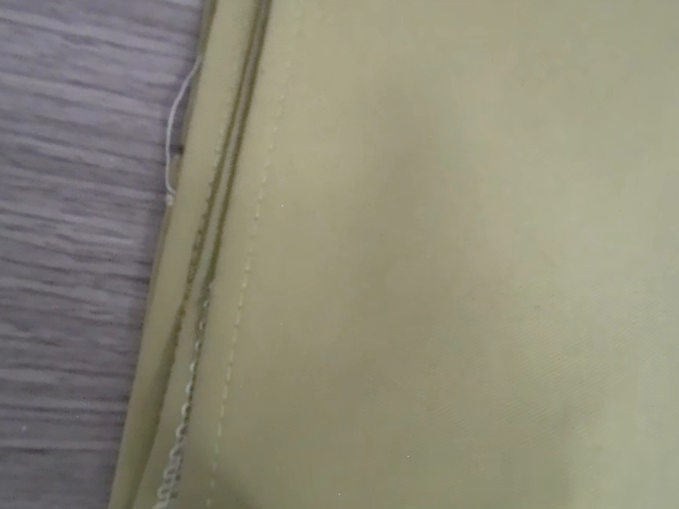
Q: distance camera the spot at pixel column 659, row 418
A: 0.118 metres
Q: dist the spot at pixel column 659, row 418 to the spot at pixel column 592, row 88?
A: 0.062 metres
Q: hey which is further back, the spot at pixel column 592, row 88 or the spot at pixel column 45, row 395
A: the spot at pixel column 592, row 88
